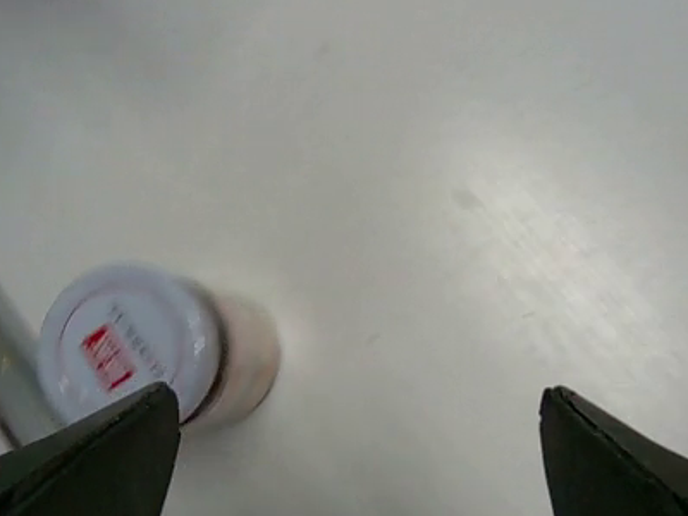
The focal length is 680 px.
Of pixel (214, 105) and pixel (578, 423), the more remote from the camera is pixel (214, 105).
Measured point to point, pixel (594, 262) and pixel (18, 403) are 28.7 cm apart.
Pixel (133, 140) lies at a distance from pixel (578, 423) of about 29.1 cm.
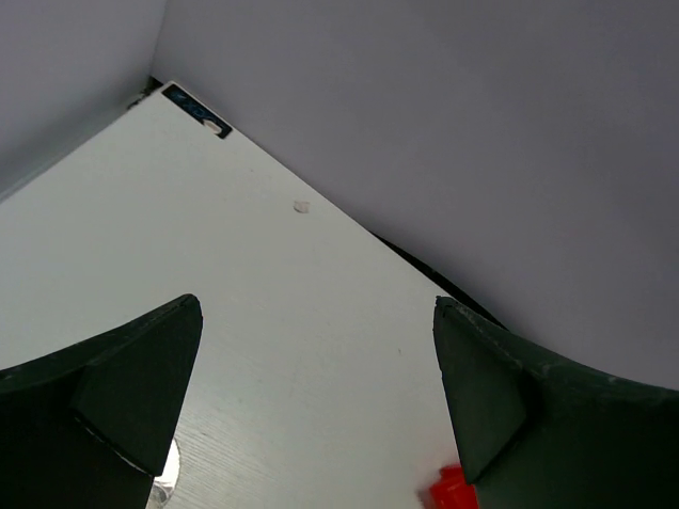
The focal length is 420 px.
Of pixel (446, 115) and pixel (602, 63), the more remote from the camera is pixel (446, 115).
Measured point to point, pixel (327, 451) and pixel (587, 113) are 51.6 cm apart.
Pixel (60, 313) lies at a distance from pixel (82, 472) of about 39.6 cm.
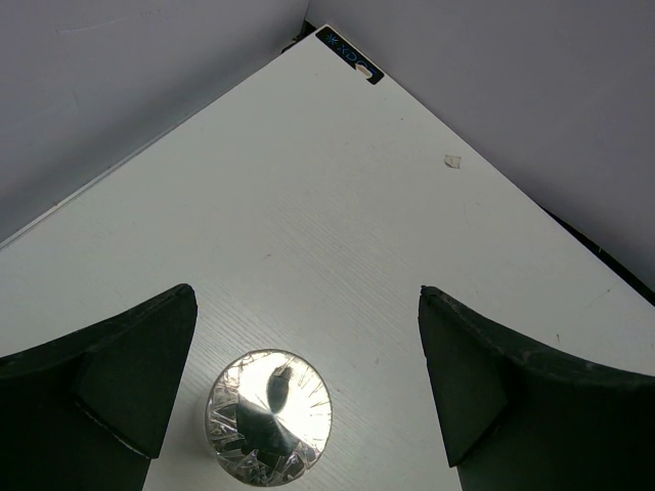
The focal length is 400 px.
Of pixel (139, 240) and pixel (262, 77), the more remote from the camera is pixel (262, 77).
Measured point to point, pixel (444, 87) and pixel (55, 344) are 58.4 cm apart.
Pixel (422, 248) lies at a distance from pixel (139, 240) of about 31.1 cm.
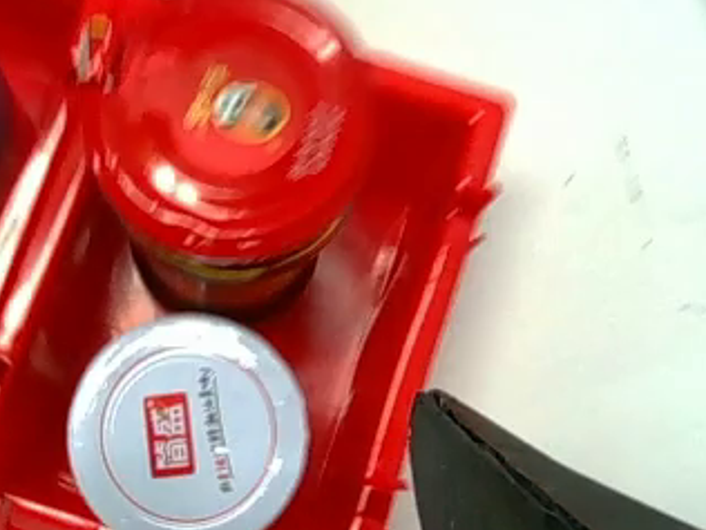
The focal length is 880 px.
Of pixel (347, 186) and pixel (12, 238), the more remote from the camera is pixel (12, 238).
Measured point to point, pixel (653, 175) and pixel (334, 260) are 12.6 cm apart.
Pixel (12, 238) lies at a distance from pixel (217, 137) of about 8.6 cm.
